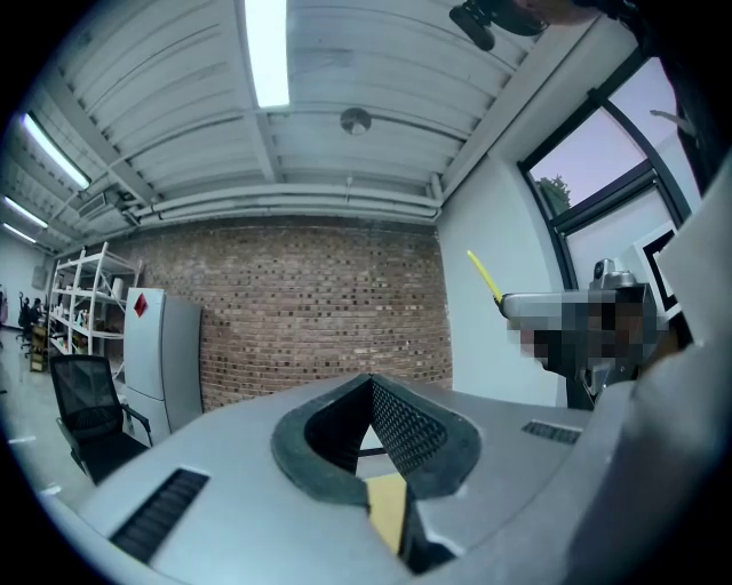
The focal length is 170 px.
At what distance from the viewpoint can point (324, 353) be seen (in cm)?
146.6

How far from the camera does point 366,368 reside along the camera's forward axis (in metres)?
1.505

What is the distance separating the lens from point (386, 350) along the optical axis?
1576 millimetres

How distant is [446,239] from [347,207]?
1.143 meters

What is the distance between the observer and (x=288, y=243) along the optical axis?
161.6 centimetres

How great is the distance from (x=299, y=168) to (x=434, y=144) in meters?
1.322

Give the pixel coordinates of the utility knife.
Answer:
(482, 274)

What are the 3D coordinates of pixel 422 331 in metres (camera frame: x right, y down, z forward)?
(0.547, 0.430, 1.679)

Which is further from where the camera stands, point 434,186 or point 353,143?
point 434,186

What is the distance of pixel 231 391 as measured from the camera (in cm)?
120.2

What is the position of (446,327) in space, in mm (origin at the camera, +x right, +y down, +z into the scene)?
(839, 407, 1741)

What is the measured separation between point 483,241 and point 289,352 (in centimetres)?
195.1

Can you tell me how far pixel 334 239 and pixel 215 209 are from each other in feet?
4.278

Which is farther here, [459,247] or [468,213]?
[459,247]

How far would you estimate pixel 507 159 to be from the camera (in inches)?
37.80

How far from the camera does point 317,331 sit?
149.7 centimetres

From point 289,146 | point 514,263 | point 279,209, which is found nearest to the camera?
point 514,263

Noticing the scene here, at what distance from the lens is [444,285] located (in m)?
1.846
